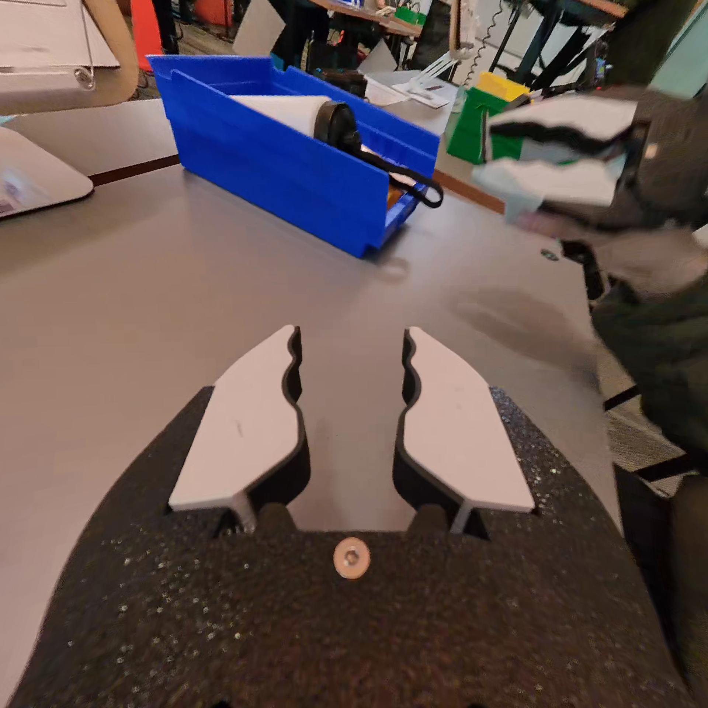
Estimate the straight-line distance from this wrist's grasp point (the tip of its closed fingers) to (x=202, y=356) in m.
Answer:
0.145

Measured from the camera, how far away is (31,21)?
0.681ft

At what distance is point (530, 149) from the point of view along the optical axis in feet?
0.793

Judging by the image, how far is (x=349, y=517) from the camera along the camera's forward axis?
0.187m

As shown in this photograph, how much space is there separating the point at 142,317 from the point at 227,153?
0.222m

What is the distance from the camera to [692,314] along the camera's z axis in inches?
9.26

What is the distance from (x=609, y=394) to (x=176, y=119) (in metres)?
1.910

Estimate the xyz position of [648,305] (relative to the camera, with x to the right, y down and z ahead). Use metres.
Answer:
(0.251, -0.041, 0.254)

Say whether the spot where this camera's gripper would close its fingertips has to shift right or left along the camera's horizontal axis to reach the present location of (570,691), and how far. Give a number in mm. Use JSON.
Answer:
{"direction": "right", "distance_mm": 27}

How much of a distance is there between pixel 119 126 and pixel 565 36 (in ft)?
13.631

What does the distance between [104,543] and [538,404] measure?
0.328m

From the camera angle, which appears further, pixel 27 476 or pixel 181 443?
pixel 27 476

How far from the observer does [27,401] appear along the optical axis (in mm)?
180

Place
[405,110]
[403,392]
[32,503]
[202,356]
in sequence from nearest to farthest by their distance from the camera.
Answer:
[403,392] → [32,503] → [202,356] → [405,110]

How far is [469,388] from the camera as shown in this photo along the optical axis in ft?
0.296

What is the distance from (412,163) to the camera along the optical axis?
0.439 m

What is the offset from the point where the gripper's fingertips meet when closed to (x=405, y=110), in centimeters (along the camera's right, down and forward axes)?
(14.6, -67.6, 69.6)

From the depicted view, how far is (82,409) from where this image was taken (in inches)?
7.29

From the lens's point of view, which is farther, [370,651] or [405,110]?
[405,110]

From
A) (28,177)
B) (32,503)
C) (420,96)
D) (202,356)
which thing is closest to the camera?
(32,503)

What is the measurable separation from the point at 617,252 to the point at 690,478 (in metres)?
0.259

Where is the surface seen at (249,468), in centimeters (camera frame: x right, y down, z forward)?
(-2.4, 2.6, 6.7)

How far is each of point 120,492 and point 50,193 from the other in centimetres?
37.8

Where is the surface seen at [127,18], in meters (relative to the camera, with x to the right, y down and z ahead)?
(-2.312, -3.421, 3.026)

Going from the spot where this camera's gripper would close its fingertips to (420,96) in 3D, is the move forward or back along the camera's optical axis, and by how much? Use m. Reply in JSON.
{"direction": "forward", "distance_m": 0.864}

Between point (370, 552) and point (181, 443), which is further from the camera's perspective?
point (181, 443)

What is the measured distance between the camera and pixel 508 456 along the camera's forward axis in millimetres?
70
